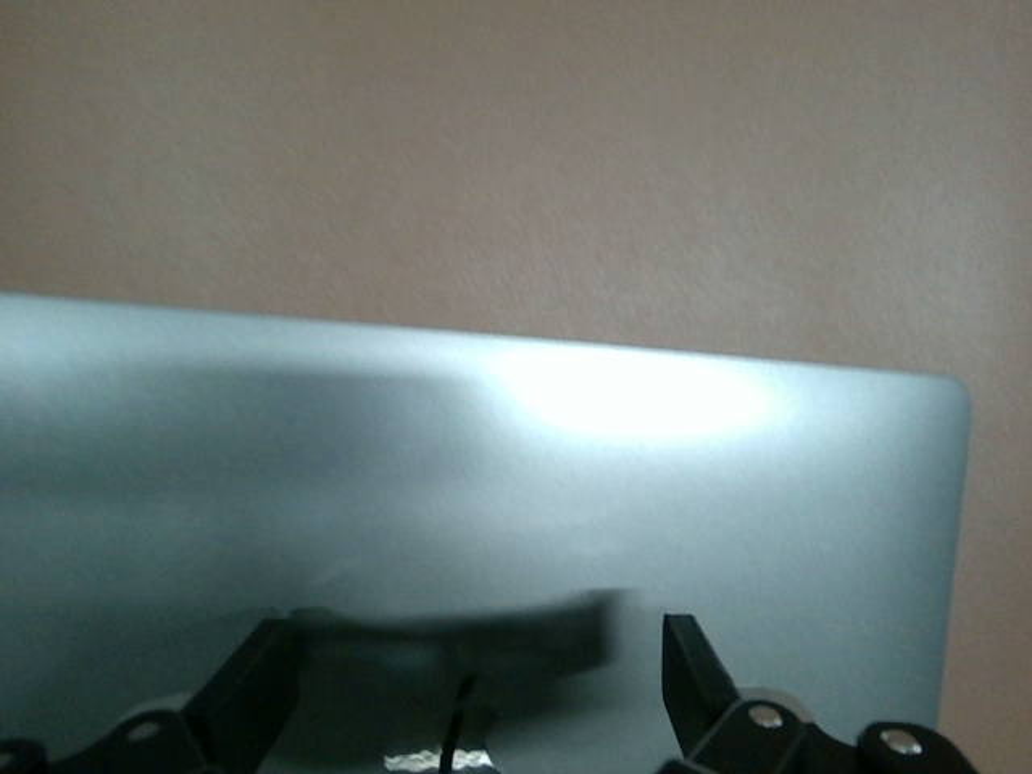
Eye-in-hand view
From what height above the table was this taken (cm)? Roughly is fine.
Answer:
17 cm
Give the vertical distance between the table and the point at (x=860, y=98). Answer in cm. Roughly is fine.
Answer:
0 cm
